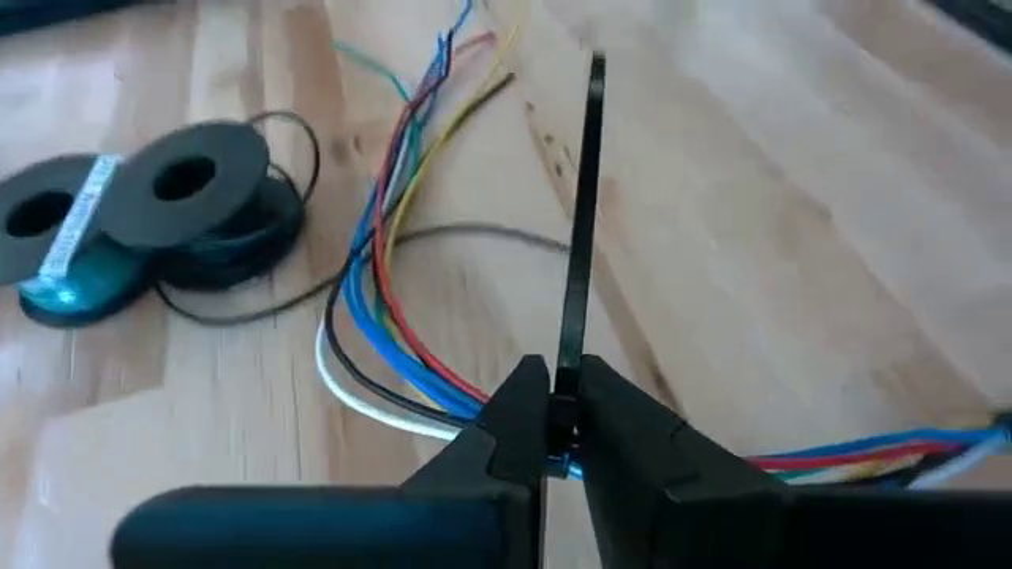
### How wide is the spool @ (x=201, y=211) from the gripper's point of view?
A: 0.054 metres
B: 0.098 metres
A

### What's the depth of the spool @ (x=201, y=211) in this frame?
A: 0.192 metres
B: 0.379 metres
A

